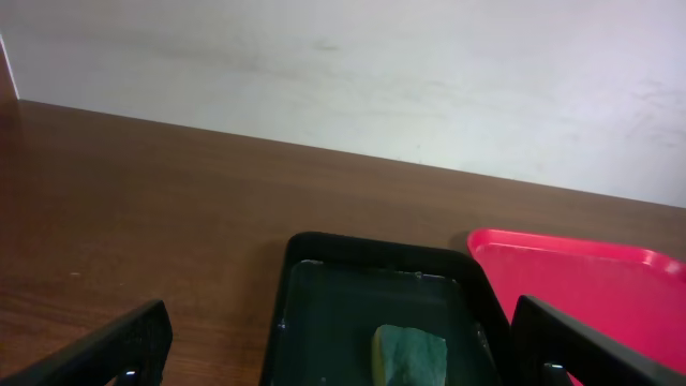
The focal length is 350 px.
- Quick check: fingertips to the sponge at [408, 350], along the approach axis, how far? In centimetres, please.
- About 10.9 centimetres
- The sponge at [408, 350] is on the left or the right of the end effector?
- Right
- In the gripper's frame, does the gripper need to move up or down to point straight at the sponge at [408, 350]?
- Down
